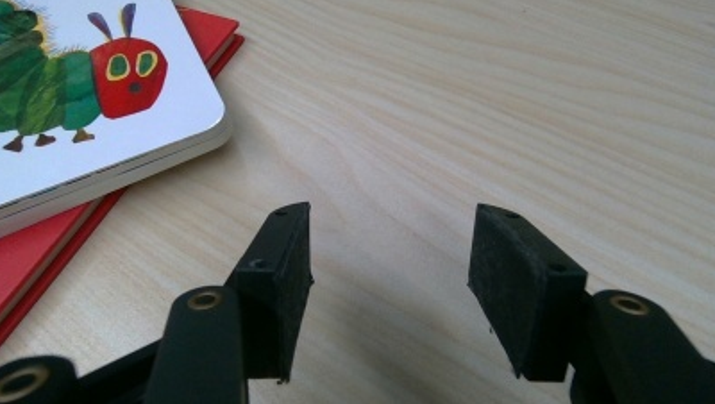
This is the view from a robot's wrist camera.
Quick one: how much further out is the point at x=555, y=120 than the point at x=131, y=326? 4.0 cm.
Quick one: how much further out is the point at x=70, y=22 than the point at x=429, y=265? 2.5 cm.
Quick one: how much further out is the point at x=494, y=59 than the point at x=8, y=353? 6.1 cm.
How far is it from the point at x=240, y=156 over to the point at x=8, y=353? 9.6 cm.
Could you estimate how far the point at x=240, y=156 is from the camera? 15.3 cm.
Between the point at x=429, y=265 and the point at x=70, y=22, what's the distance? 17.3 cm.
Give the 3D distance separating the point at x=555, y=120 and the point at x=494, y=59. 4.1 cm.
